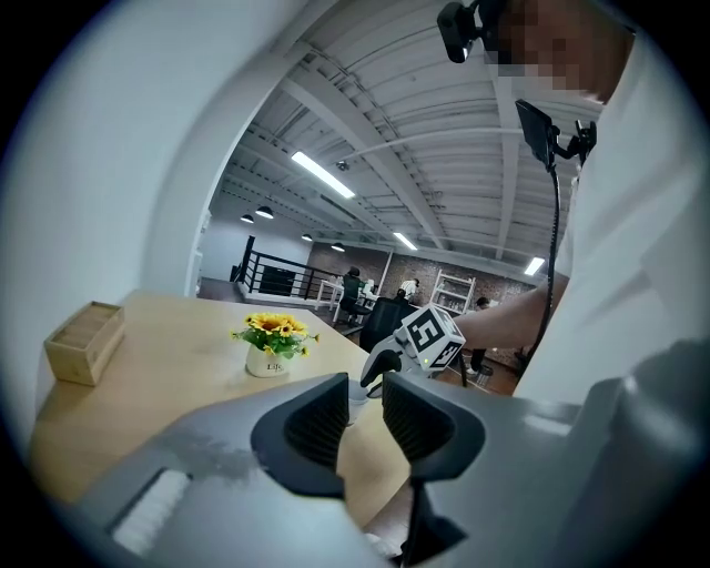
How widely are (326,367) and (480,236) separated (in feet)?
12.76

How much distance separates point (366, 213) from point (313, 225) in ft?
6.42

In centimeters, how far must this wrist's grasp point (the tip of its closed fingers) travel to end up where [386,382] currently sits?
1.8

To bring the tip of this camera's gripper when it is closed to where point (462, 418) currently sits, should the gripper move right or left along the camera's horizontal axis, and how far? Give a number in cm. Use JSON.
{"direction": "right", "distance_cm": 3.0}

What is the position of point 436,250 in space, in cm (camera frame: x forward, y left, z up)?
(396.7, -195.6, 94.1)

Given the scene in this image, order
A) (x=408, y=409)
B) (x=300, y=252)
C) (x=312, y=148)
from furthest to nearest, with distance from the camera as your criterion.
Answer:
(x=300, y=252) > (x=312, y=148) > (x=408, y=409)

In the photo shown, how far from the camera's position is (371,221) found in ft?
12.73

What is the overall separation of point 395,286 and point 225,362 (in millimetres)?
4193

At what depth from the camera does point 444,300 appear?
12.440 ft

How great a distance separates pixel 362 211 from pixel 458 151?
92.84 inches

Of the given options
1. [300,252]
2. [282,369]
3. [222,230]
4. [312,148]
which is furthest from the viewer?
[300,252]

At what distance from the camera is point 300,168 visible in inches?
96.99

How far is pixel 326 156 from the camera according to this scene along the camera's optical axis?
2.20 meters

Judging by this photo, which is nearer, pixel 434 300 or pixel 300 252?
pixel 434 300

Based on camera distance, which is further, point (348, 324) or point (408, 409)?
point (348, 324)

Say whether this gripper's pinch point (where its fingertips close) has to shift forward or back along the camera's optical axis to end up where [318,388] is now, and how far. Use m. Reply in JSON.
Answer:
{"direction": "back", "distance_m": 0.028}

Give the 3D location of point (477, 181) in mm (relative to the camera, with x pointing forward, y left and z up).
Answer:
(1745, -1581, 1418)

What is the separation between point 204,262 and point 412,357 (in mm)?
5153

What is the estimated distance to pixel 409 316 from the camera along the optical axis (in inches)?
10.61

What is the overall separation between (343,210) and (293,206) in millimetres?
1447

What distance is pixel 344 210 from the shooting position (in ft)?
12.36

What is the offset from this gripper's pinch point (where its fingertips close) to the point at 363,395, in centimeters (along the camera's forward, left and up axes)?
(19.3, -0.1, -16.4)

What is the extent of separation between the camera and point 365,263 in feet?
14.93

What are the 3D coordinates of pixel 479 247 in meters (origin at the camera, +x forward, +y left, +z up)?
(3.393, -2.831, 0.927)

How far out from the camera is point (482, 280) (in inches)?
134.96

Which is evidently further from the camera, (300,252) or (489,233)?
(300,252)

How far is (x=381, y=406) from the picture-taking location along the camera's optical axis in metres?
0.41
